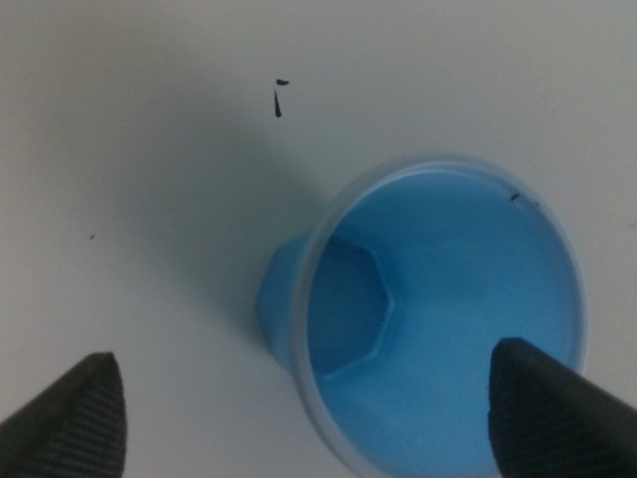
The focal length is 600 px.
Operator: Find the cup and give the pixel.
Robot: (449, 312)
